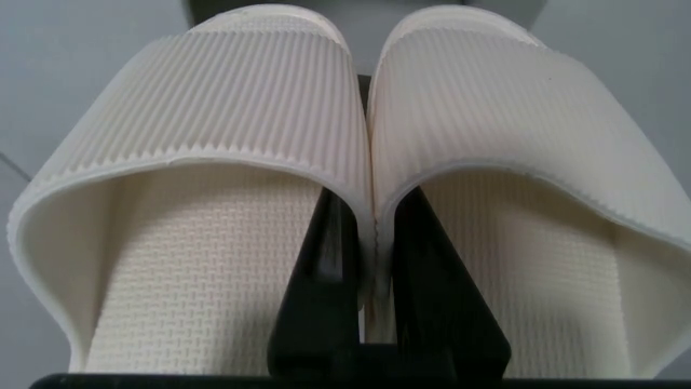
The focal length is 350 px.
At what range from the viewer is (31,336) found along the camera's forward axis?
0.533 metres

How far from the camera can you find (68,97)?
0.296 meters

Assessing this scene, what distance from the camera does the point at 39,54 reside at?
26.2cm

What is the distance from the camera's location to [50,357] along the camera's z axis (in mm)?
521
